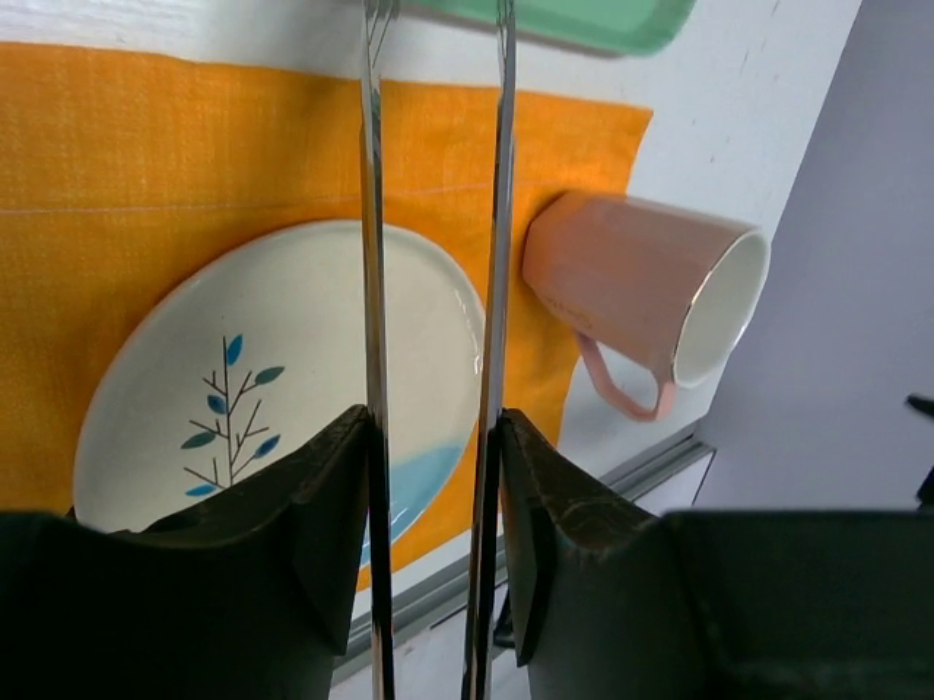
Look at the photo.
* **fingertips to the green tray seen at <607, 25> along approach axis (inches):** 9.4
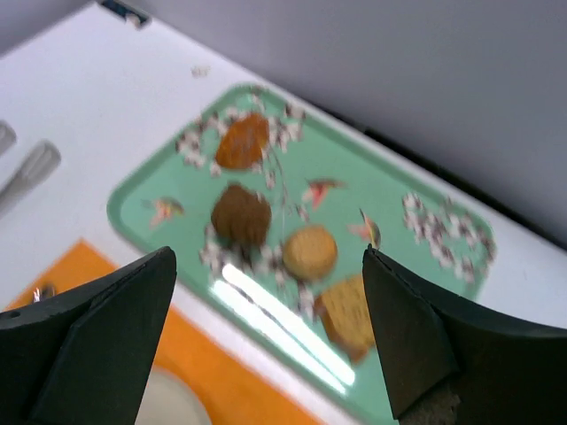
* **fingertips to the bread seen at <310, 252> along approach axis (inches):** 5.5
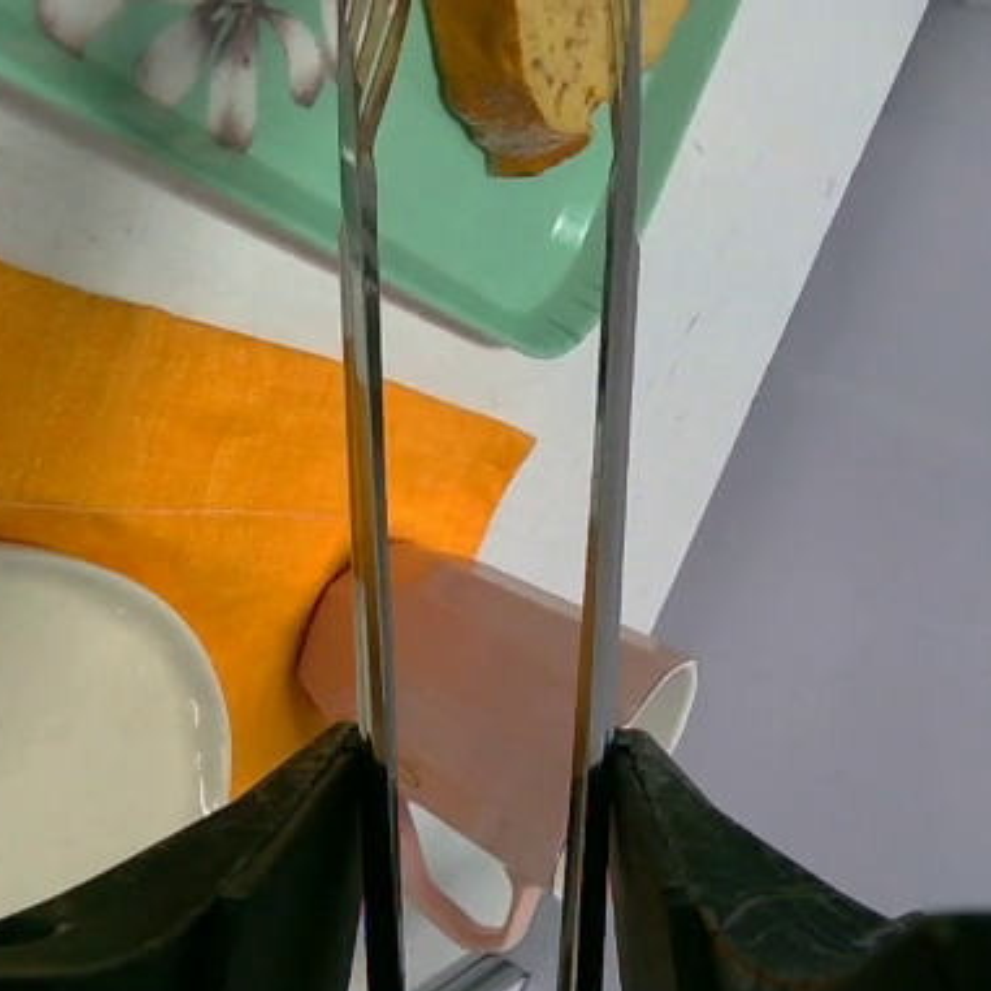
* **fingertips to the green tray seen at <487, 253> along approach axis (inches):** 8.4
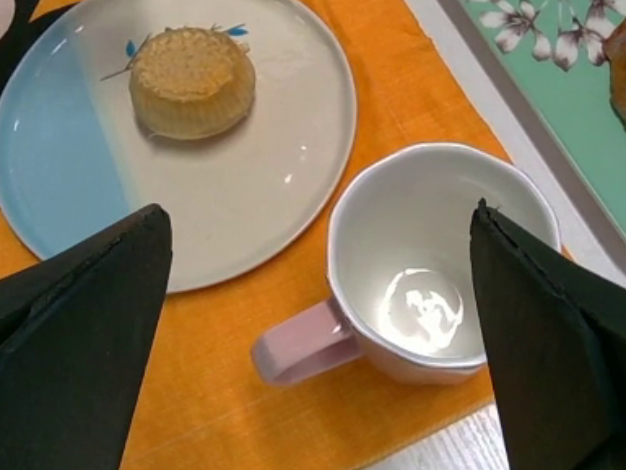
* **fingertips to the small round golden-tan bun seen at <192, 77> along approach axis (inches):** 6.2
